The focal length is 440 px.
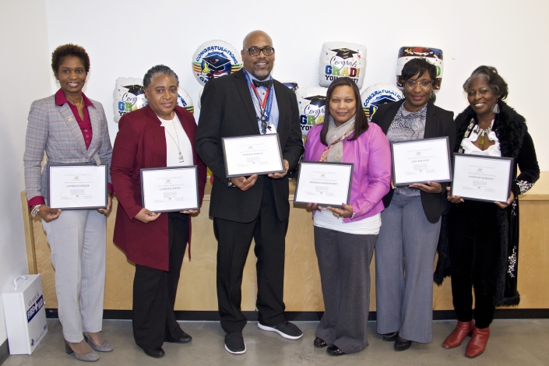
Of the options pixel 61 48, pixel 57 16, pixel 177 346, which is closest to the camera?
pixel 61 48

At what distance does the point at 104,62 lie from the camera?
354cm

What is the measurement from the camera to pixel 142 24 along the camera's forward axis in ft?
11.5

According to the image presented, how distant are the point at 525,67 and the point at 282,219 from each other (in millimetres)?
2606

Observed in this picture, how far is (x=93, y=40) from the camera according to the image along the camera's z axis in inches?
138

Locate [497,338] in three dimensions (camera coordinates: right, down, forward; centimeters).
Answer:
(148, 103, 292)

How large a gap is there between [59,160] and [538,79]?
369cm

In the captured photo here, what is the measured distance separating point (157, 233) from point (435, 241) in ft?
5.20

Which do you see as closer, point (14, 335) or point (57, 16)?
point (14, 335)

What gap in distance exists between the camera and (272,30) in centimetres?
356

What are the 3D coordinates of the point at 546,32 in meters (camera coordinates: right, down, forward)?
(2.23, -1.24, 3.62)

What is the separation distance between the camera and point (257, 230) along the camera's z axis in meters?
2.65

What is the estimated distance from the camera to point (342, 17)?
3562mm

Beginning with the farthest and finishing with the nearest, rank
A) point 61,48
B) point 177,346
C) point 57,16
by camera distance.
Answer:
point 57,16 > point 177,346 > point 61,48

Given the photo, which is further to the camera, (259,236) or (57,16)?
(57,16)

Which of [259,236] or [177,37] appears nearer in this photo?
[259,236]

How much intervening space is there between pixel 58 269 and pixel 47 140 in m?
0.72

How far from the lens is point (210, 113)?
2.40m

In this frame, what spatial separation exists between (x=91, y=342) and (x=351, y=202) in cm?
181

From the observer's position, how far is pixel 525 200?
2949mm

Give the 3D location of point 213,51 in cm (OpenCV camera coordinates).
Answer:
(-42, -92, 307)

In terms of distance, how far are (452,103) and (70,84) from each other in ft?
9.68

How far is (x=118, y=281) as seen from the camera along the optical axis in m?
3.04
